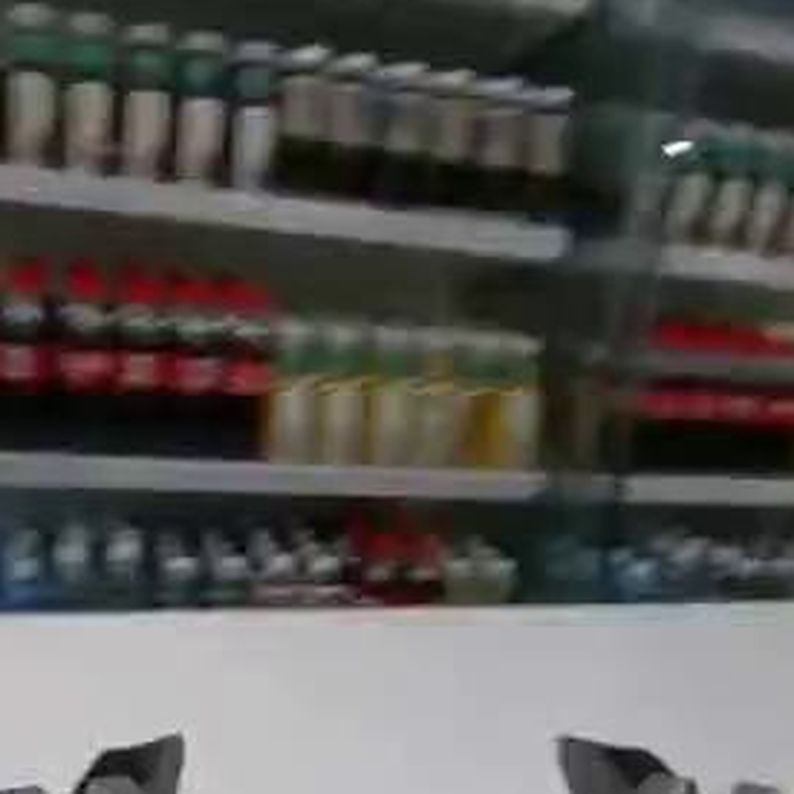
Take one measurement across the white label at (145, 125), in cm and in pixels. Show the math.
Physical size ≈ 10.5 cm
Opposite edges: (143, 177), (148, 91)
Size in the image = sqrt((148 - 143)^2 + (177 - 91)^2) = 86 px
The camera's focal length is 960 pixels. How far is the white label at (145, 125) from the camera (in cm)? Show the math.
Depth = focal length * physical size / size in the image = 960 * 10.5 / 86 = 117.2 cm
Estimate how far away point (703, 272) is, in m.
1.453
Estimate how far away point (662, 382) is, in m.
1.545
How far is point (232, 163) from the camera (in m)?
1.272
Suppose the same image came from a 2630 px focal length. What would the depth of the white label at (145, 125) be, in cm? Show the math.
Depth = focal length * physical size / size in the image = 2630 * 10.5 / 86 = 321.1 cm
